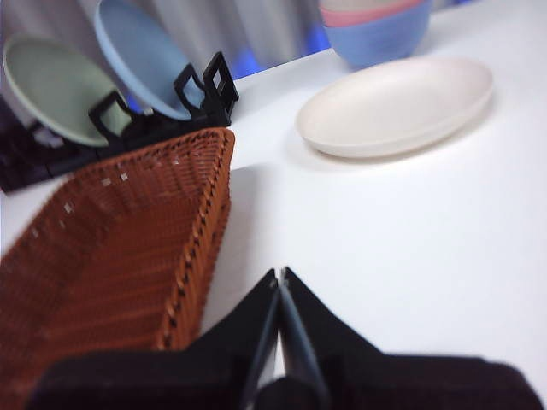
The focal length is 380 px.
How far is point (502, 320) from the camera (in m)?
0.21
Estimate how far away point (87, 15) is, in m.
0.73
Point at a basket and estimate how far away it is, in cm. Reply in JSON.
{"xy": [111, 248], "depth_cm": 39.3}
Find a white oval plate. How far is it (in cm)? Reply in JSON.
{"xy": [397, 104], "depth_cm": 44.4}
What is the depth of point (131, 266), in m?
0.35
